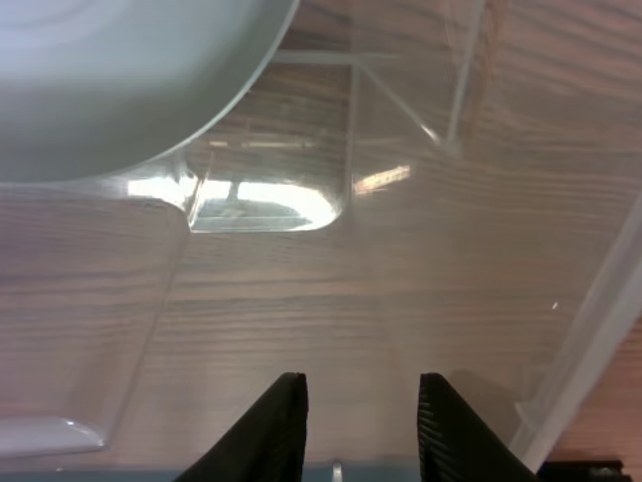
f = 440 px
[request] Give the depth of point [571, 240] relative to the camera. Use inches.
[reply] 9 inches
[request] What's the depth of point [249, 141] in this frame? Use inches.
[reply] 7 inches
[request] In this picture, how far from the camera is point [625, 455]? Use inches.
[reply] 15 inches
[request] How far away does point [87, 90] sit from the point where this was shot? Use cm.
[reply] 15 centimeters
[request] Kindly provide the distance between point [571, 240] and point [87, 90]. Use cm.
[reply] 23 centimeters
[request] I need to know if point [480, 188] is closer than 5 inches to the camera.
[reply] no
